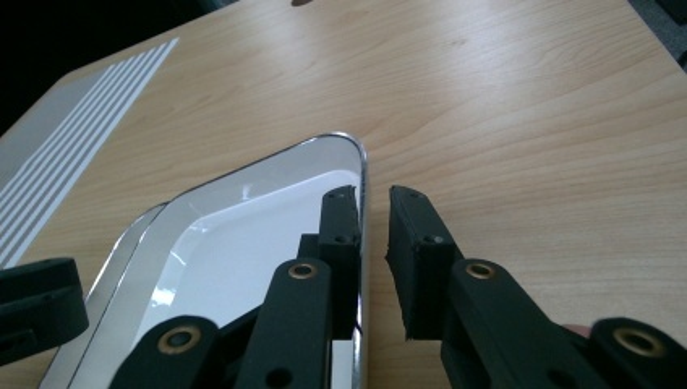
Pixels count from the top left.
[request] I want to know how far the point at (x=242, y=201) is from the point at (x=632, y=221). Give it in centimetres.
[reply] My estimate is 19.3 centimetres.
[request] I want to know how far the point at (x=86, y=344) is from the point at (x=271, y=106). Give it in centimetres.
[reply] My estimate is 20.2 centimetres.
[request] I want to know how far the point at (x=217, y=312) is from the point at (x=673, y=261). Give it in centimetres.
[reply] My estimate is 19.1 centimetres.
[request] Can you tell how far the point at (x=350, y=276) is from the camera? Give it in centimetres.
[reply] Estimated at 7.5 centimetres.
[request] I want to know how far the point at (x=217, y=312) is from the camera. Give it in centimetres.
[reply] Maybe 17.9 centimetres.
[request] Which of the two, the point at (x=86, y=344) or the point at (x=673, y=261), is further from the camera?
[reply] I think the point at (x=86, y=344).
